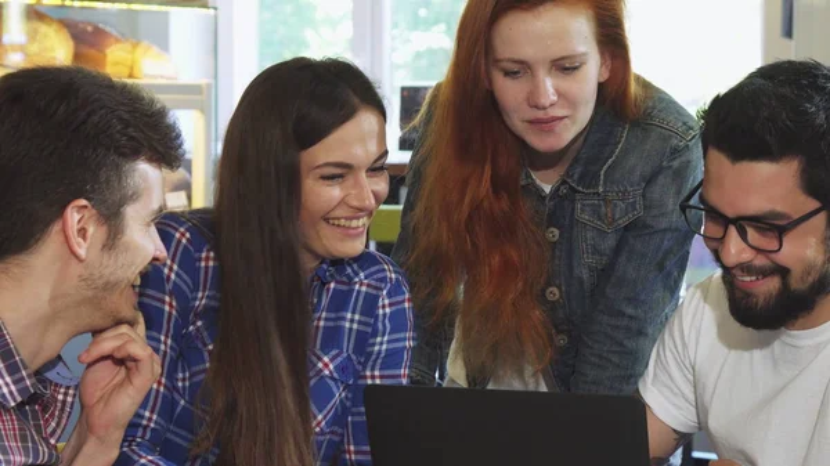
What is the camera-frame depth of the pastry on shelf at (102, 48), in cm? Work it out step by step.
Opposite edges: (60, 20), (135, 45)
Real span parallel to the image plane ≈ 13.3 cm
Span in pixels = √((135 − 60)² + (45 − 20)²) = 79 px
Focal length ≈ 1850 px
Distance from the camera = focal length × real span / span in pixels = 1850 × 13.3 / 79 = 311.5 cm
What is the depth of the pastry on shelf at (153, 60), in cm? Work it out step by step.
Opposite edges: (131, 71), (176, 71)
Real span parallel to the image plane ≈ 7.7 cm
Span in pixels = 176 − 131 = 45 px
Distance from the camera = focal length × real span / span in pixels = 1850 × 7.7 / 45 = 316.6 cm
